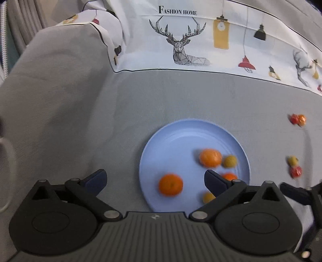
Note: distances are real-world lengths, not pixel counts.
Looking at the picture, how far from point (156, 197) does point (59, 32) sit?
0.394 m

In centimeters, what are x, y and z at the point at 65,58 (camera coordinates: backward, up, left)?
(-20.4, 13.5, 16.3)

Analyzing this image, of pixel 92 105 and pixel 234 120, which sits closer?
pixel 92 105

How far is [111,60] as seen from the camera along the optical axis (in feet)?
1.203

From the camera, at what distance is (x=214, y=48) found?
1.427ft

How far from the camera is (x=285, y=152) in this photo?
271 millimetres

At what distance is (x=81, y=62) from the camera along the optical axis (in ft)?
0.761

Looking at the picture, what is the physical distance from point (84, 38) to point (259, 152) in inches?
17.94

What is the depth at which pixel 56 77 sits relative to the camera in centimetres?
18.4

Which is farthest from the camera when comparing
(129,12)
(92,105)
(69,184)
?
(129,12)

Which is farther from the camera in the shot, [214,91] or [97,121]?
[214,91]

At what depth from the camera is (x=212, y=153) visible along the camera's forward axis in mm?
241

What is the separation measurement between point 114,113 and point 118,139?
6.8 centimetres

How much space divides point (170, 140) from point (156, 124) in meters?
0.052

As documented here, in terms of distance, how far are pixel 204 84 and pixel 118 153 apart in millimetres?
287

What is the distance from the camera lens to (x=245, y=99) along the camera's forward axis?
0.355m

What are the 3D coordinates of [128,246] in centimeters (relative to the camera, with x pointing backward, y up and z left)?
(-4.2, -4.0, 1.0)

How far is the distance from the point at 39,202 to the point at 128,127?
0.828 feet

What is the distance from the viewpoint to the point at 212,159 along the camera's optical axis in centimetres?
23.9

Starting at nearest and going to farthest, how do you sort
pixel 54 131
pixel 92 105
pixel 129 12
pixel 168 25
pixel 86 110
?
pixel 54 131 < pixel 86 110 < pixel 92 105 < pixel 129 12 < pixel 168 25

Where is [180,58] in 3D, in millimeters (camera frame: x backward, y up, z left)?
(-441, 249, -78)

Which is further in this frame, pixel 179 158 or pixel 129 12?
pixel 129 12

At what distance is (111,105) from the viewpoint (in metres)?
0.330
